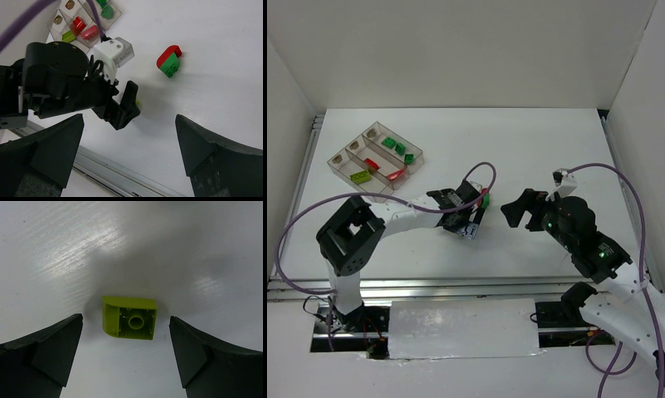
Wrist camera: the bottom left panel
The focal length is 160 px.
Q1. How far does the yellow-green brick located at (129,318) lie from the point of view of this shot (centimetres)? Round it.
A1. approximately 13 cm

